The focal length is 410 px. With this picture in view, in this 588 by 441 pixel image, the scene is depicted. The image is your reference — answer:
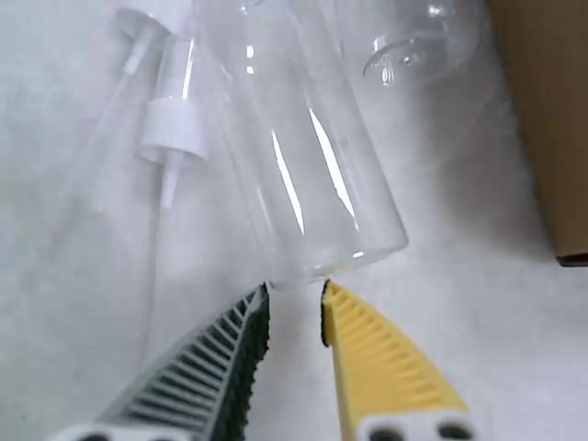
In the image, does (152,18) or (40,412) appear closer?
(40,412)

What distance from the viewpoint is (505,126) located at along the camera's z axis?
0.159m

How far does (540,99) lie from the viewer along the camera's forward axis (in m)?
0.156

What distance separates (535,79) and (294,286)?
0.392 feet

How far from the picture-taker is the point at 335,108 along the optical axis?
0.526 feet

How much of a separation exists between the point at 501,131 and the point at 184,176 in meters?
0.122

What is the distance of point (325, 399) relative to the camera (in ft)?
0.470

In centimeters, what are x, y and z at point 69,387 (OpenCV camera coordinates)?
(-7.8, 5.8, 14.4)

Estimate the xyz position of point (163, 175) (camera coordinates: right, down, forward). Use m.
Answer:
(-0.051, -0.018, 0.159)

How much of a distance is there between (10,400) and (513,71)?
0.222 meters

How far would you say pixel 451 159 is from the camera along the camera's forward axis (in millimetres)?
158

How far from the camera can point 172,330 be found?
148mm

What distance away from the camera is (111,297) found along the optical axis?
0.152 m

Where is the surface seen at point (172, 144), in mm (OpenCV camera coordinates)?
(-47, -29, 157)

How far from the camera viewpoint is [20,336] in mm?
148

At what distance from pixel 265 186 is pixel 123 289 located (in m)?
0.064

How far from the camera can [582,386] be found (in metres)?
0.143

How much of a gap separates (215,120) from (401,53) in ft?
0.258

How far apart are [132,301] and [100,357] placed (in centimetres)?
2.2
